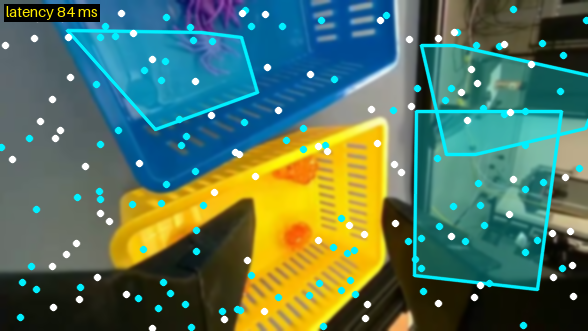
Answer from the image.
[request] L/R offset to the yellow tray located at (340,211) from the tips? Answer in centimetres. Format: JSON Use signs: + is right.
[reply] {"right_cm": 2.6}
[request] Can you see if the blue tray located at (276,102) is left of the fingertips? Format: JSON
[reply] {"estimate": true}
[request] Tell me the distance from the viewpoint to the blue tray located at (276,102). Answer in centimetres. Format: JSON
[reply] {"estimate_cm": 13.9}
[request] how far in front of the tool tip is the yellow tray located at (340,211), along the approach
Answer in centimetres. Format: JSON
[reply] {"estimate_cm": 9.8}
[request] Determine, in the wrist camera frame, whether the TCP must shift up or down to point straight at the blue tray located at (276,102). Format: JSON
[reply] {"estimate": "up"}
